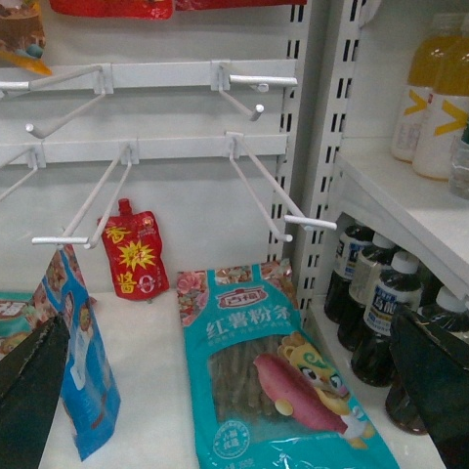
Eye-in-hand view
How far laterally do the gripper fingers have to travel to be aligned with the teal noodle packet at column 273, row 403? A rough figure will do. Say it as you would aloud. Eight centimetres to the right.
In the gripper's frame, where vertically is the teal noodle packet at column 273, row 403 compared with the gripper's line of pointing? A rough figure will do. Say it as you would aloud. Thirty-one centimetres down.
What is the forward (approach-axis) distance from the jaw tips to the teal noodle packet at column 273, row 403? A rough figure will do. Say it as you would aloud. Twenty-one centimetres.
